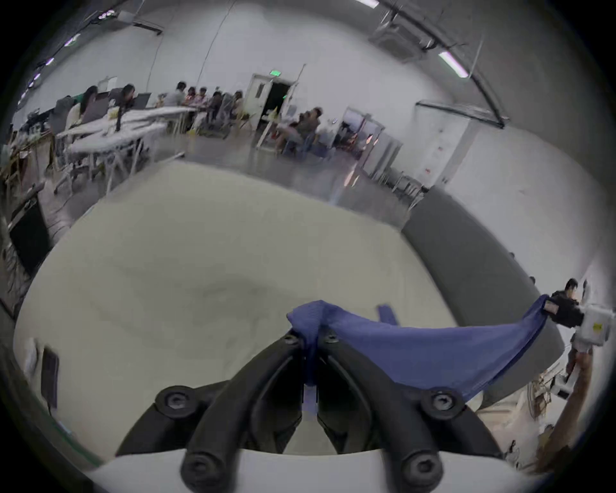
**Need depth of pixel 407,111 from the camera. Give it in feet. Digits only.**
16.8

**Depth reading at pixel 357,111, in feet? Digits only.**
17.3

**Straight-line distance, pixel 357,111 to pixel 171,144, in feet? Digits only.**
19.5

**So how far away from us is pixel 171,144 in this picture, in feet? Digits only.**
8.1

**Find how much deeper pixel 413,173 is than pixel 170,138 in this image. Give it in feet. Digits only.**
13.4

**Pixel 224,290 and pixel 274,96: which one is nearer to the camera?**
pixel 224,290

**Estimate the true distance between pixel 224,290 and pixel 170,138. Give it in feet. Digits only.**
14.4

